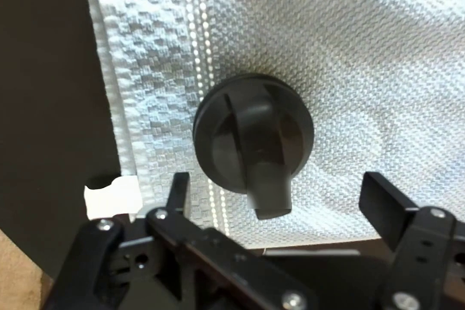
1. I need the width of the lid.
76 millimeters
